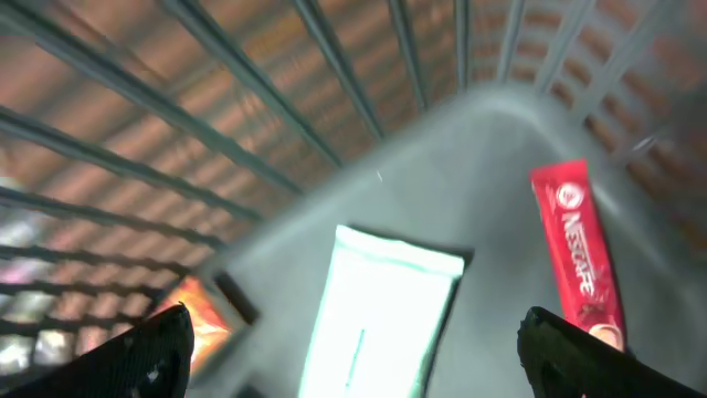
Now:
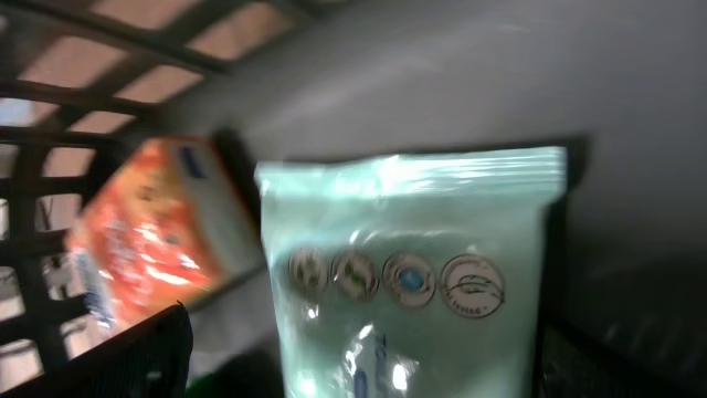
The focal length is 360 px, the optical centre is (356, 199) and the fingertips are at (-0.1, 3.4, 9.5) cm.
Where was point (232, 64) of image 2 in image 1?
[229, 243]
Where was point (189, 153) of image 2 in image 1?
[205, 282]
